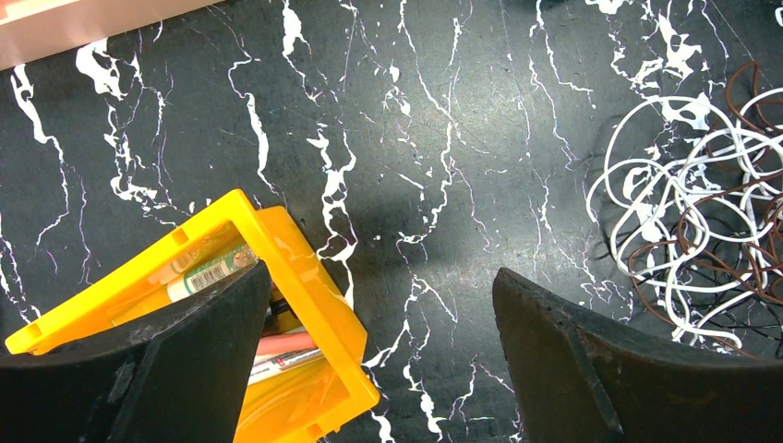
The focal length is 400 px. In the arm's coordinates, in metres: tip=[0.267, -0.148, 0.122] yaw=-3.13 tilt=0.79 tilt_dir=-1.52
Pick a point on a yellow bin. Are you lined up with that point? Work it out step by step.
Yellow bin: pixel (303, 401)
Spot straight below the gripper: (386, 238)
Gap right in the picture ≈ -0.042 m
Gap up in the picture ≈ -0.082 m
Picture right, in the arm's axes = (cos(yaw), sin(yaw)) = (cos(-3.13), sin(-3.13)) = (-1.000, -0.012)
Picture up, in the arm's axes = (-sin(yaw), cos(yaw)) = (0.012, -1.000)
Move = gap right × picture right + gap up × picture up = -0.042 × (-1.000, -0.012) + (-0.082) × (0.012, -1.000) = (0.041, 0.083) m
Target = tip + move = (0.267, -0.148) + (0.041, 0.083) = (0.308, -0.065) m
Distance to move = √(0.041² + 0.083²) = 0.093 m
Lined up (within 0.02 m)? 0.093 ≥ 0.02, so no
